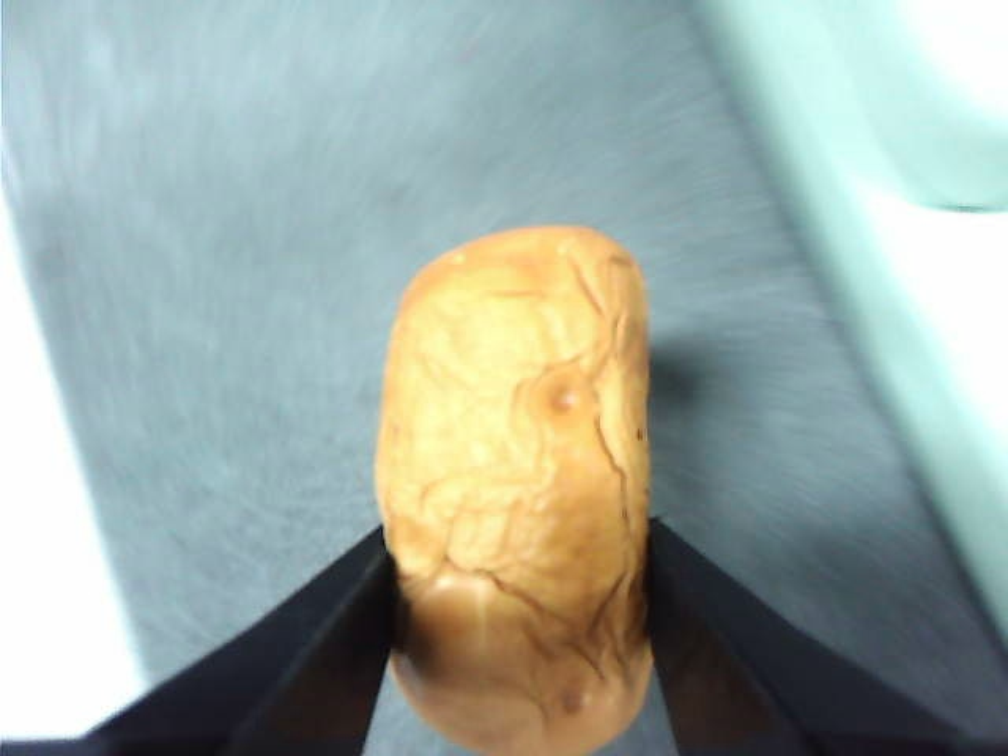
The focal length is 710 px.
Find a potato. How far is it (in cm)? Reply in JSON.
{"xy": [512, 457], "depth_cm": 9.7}
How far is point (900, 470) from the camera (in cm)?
19.0
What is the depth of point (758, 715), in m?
0.074
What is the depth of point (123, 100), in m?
0.202
